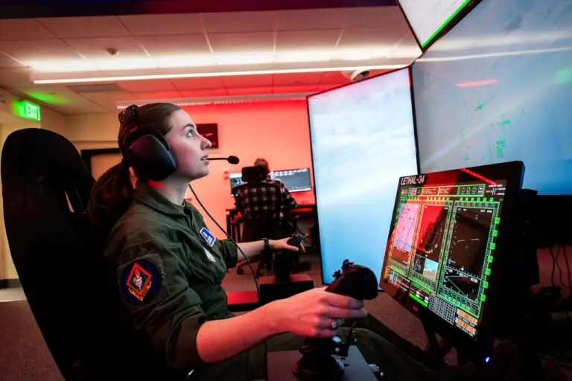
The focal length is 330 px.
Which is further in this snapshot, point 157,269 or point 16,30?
point 16,30

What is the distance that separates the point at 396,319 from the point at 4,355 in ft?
9.39

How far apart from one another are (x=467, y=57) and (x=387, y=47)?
366 cm

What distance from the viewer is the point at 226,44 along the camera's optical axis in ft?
12.9

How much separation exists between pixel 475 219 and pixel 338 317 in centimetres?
37

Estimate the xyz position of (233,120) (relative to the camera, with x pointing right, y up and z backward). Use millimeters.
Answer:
(-967, 1296, -6109)

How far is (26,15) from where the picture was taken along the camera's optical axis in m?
2.12

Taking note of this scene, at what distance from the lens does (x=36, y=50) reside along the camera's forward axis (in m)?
3.71

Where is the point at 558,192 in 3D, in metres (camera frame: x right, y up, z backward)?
(0.65, 0.00, -0.79)

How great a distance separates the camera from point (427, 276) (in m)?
0.82

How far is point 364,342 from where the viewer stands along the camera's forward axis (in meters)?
0.88

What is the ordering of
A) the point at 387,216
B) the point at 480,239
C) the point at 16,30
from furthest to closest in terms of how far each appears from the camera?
the point at 16,30 → the point at 387,216 → the point at 480,239

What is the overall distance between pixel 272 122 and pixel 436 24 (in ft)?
16.9

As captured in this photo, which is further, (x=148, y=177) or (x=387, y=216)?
(x=387, y=216)

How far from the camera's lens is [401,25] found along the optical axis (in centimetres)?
371

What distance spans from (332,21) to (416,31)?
99.1 inches

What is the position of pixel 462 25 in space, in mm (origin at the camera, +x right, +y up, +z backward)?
(567, 529, -1063)

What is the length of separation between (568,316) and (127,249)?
1.07 meters

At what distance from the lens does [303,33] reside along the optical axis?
3758mm

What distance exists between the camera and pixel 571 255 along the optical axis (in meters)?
0.83

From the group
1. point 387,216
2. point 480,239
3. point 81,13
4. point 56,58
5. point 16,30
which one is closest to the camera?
point 480,239

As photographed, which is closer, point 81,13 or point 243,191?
point 81,13

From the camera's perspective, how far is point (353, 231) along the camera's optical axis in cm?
158
